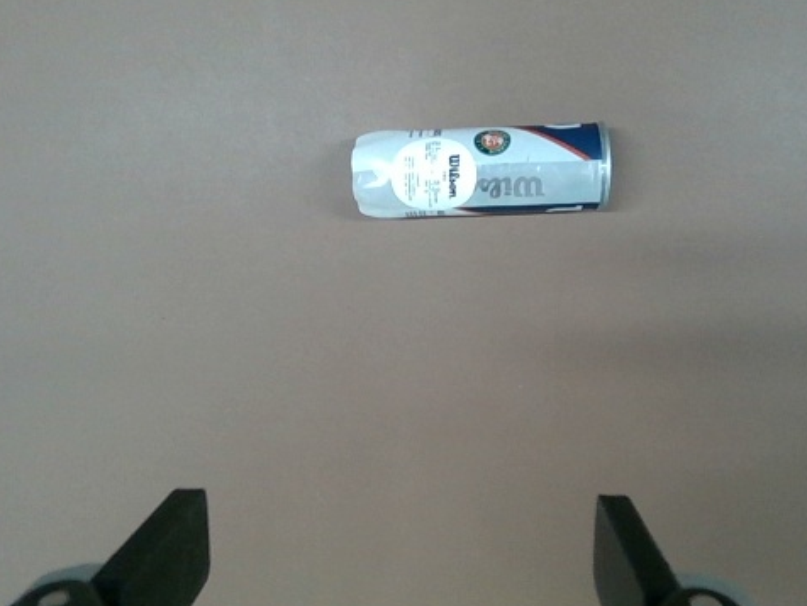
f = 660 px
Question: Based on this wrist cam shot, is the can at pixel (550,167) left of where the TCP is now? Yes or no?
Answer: no

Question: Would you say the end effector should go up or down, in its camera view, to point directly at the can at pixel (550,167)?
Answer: Camera frame says up.

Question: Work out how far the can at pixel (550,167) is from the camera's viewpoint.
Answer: The can at pixel (550,167) sits about 53.0 cm away.

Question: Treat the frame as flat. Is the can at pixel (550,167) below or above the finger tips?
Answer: The can at pixel (550,167) appears above the finger tips in the frame.

